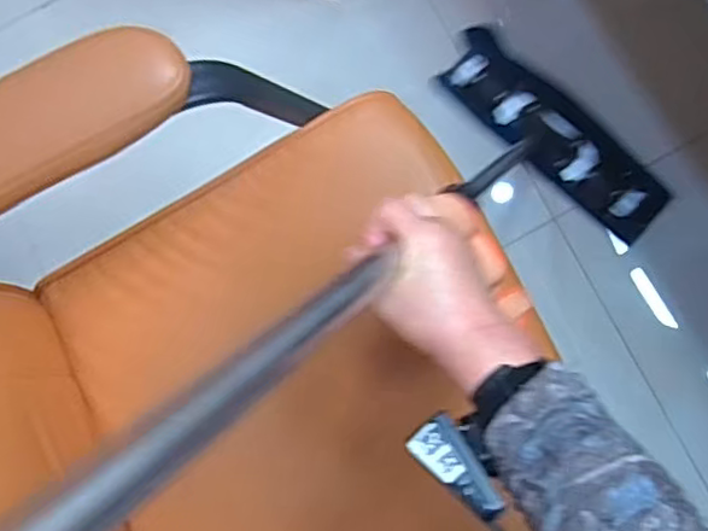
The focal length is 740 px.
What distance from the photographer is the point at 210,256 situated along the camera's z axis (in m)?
0.857

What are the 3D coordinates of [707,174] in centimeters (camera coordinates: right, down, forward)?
(59.6, -15.2, 115.1)

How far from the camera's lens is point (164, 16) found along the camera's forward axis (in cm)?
152.2

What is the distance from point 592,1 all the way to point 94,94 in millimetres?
975

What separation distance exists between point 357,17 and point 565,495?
1.161 metres

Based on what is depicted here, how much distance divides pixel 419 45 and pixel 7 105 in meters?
0.810

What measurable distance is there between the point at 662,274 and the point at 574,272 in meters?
0.181

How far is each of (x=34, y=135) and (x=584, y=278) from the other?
844mm

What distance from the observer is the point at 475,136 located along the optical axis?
128.2 centimetres

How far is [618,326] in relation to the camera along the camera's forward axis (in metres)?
1.194

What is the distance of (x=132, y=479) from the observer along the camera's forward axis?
26.2 centimetres

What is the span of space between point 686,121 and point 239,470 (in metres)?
0.865

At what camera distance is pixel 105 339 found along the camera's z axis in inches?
34.66

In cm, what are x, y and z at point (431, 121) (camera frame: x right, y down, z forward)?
(14.3, -25.6, 131.1)

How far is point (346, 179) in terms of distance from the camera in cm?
82.2

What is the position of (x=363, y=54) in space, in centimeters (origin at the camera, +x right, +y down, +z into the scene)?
(2.7, -38.8, 138.1)

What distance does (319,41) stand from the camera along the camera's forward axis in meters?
1.417

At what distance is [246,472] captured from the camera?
2.818ft
